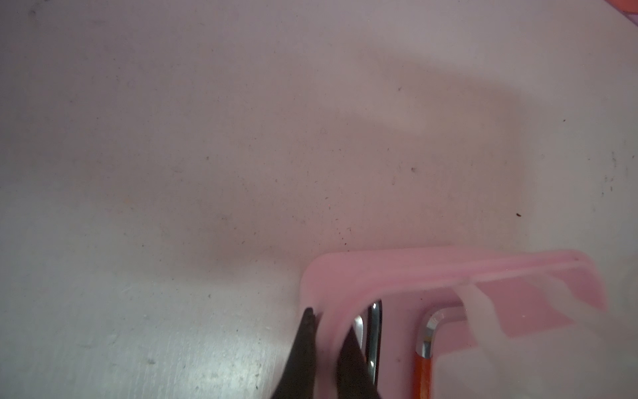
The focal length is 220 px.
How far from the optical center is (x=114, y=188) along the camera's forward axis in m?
0.113

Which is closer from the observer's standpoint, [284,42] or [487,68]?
[284,42]

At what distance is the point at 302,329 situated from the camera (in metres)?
0.079

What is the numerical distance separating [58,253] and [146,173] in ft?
0.169

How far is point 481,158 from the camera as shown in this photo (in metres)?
0.186

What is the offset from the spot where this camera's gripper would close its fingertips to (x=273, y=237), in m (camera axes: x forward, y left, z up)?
(0.042, 0.028, 0.027)

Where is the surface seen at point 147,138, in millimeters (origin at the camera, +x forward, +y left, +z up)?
(118, 92, 29)

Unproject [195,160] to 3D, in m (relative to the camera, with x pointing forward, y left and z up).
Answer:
(0.124, 0.070, 0.019)

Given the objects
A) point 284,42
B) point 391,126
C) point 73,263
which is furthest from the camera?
point 391,126

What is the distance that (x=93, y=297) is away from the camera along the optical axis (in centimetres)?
11.1

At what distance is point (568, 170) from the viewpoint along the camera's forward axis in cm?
22.0

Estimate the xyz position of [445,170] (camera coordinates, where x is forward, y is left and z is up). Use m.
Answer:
(0.175, -0.097, 0.018)

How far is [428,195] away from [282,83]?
12.8 centimetres

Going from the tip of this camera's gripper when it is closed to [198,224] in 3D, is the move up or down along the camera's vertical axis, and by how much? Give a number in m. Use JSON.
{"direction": "up", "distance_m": 0.036}

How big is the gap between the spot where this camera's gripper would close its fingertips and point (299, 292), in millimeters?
49

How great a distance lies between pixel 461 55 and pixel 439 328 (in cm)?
20.2

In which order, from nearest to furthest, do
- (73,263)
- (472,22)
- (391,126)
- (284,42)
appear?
(73,263)
(284,42)
(391,126)
(472,22)

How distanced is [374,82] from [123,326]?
20.0 cm

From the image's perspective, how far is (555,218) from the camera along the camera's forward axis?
8.39 inches

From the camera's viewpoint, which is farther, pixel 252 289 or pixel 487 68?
pixel 487 68

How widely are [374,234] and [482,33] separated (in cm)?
18.6

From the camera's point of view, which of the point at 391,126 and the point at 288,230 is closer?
the point at 288,230

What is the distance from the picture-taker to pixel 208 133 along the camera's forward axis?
126 millimetres

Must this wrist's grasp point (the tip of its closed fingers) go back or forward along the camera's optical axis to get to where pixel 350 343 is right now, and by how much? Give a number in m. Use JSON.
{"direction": "back", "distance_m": 0.021}

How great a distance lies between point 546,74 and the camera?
21.2 cm

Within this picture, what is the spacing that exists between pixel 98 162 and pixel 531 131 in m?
0.322

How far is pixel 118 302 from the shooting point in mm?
114
